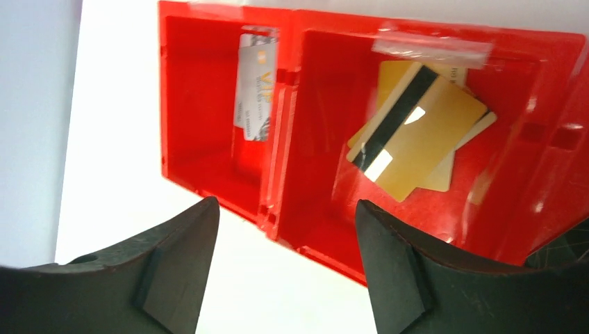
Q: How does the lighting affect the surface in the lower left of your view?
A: It is so brightly lit that it looks washed out and almost pure white.
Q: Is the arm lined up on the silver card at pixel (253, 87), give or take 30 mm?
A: No.
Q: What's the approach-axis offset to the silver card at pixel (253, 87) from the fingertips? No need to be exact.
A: 153 mm.
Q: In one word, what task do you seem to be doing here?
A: Sorting
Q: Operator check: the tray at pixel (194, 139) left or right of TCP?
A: Left.
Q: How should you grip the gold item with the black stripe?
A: Pinch it gently by its edges.
